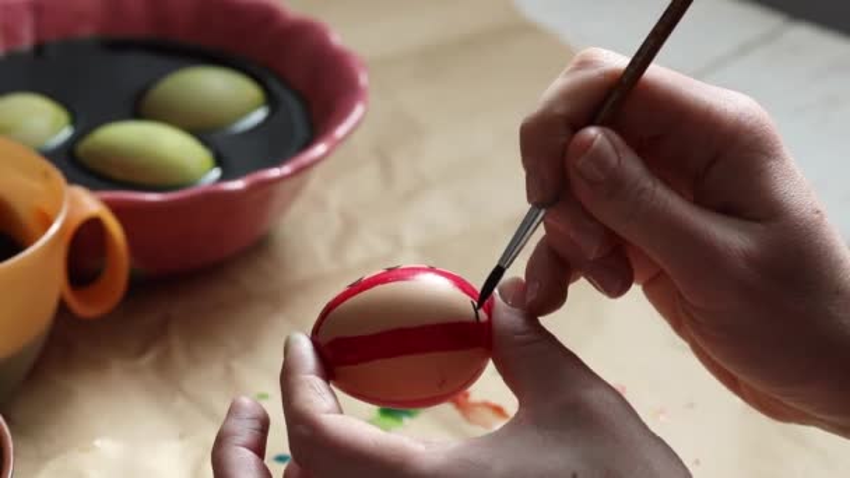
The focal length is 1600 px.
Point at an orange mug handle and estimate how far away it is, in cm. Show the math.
Position in the image: (113, 259)
Endpoints: (85, 189), (101, 315)
Apparent size = sqrt((101 - 85)**2 + (315 - 189)**2) = 127 px
Actual size ~ 4.8 cm
Distance = focal length * actual size / apparent size = 1600 * 4.8 / 127 = 60.5 cm
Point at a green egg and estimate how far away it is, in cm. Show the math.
Position in the image: (146, 154)
Endpoints: (77, 146), (214, 162)
Apparent size = sqrt((214 - 77)**2 + (162 - 146)**2) = 138 px
Actual size ~ 5.6 cm
Distance = focal length * actual size / apparent size = 1600 * 5.6 / 138 = 64.9 cm
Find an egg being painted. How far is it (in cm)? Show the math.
Position in the image: (404, 337)
Endpoints: (316, 345), (490, 329)
Apparent size = sqrt((490 - 316)**2 + (345 - 329)**2) = 175 px
Actual size ~ 5.5 cm
Distance = focal length * actual size / apparent size = 1600 * 5.5 / 175 = 50.3 cm
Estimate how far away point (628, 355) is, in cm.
63.5
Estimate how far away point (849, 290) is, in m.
0.499
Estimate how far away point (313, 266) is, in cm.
67.6
